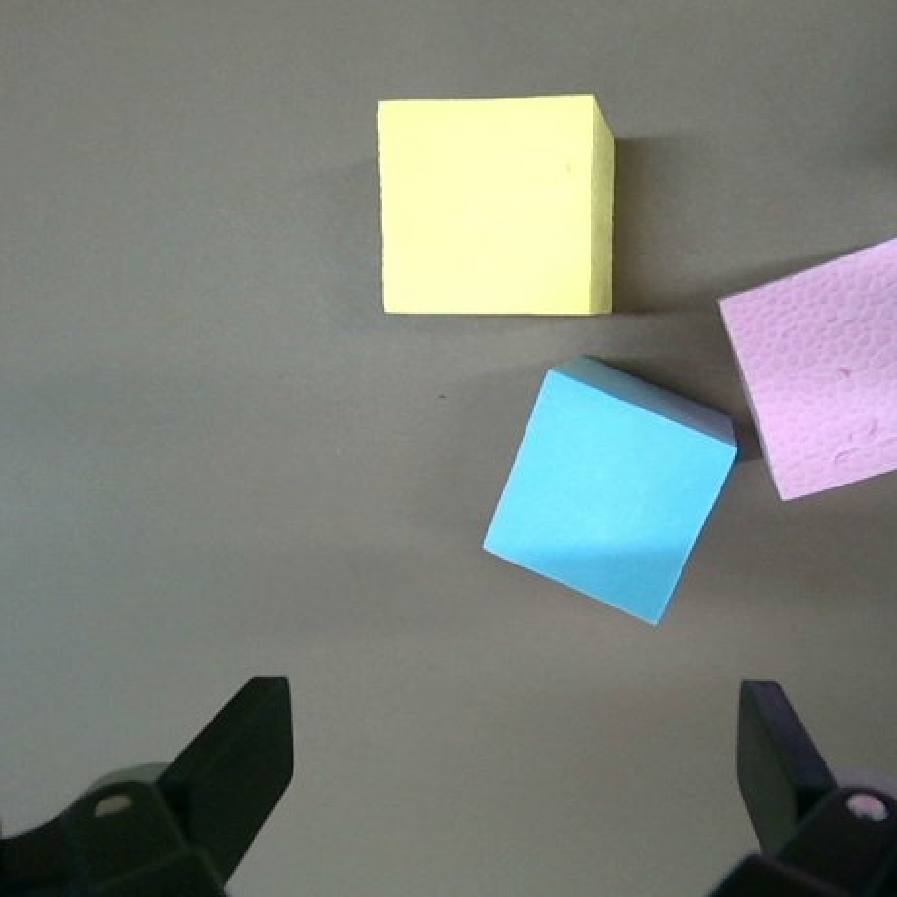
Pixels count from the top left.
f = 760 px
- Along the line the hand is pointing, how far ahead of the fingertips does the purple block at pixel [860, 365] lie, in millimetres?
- The purple block at pixel [860, 365]: 43 millimetres.
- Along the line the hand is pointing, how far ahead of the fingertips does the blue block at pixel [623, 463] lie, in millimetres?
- The blue block at pixel [623, 463]: 58 millimetres.
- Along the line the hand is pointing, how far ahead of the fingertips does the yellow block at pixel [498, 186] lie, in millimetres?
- The yellow block at pixel [498, 186]: 58 millimetres.
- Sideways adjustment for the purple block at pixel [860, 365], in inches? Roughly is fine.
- Should be 4 inches to the right.
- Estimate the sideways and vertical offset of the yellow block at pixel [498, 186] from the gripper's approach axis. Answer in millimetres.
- Move the gripper 8 millimetres to the left and 128 millimetres up.
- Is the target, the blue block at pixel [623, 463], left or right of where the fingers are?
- Should be right.
